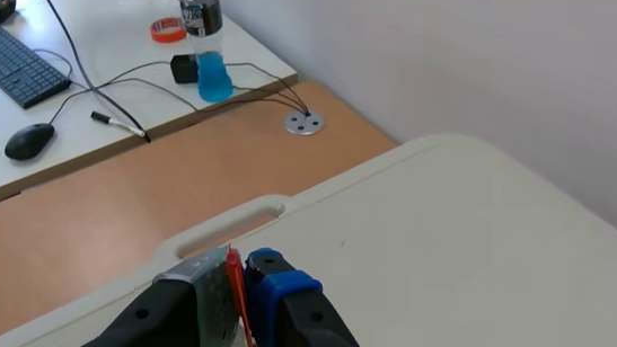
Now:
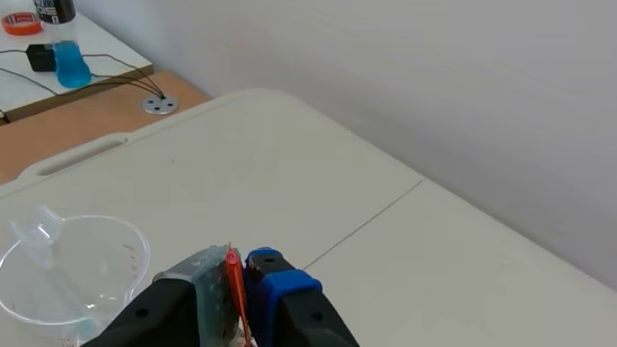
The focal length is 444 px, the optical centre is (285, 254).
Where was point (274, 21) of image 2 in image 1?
[461, 35]
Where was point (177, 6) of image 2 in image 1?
[334, 10]
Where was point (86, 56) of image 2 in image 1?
[228, 66]
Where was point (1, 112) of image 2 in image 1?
[143, 130]
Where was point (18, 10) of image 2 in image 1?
[165, 15]
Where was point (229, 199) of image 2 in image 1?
[417, 316]
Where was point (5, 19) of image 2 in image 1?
[152, 26]
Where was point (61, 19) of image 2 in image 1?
[207, 31]
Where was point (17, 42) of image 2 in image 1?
[162, 50]
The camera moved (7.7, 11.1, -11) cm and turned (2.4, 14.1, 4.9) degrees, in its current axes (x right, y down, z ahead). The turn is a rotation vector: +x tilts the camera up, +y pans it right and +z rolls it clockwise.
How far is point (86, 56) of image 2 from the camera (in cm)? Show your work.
Match in image 1: (228, 66)
Lens distortion: small
With the camera's turn undone = (228, 66) rotated by (-2.4, -14.1, -4.9) degrees = (97, 86)
Shift in y = 86 - 56 = 30 px
Pixels from centre = 86 - 254 = -168 px
Depth = (focal length * move down - pixels from centre * move ahead) / shift = (444 * 11.1 - (-168) * (-11)) / 30 = (4928.4 - 1848) / 30 = 3080.4 / 30 = 102.7 cm
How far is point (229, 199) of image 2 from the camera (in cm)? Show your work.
Match in image 1: (417, 316)
Lens distortion: small
With the camera's turn undone = (417, 316) rotated by (-2.4, -14.1, -4.9) degrees = (310, 326)
Shift in y = 326 - 199 = 127 px
Pixels from centre = 326 - 254 = 72 px
Depth = (focal length * move down - pixels from centre * move ahead) / shift = (444 * 11.1 - 72 * (-11)) / 127 = (4928.4 - (-792)) / 127 = 5720.4 / 127 = 45.0 cm
